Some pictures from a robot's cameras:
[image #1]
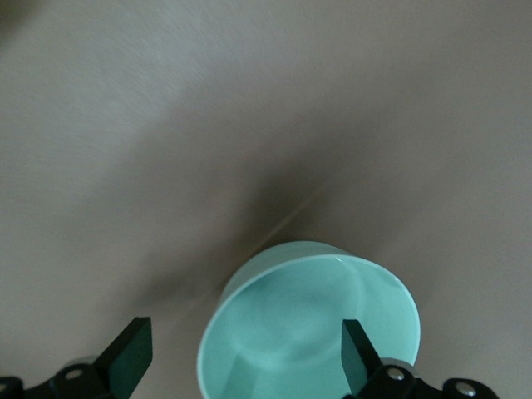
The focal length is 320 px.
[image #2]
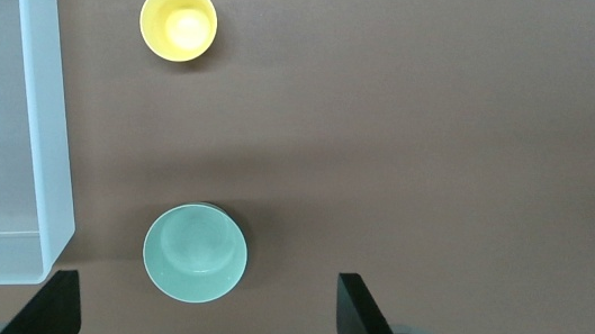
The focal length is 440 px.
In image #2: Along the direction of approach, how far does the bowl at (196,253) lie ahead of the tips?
Roughly 14.7 inches
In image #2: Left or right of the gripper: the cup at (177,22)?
Left
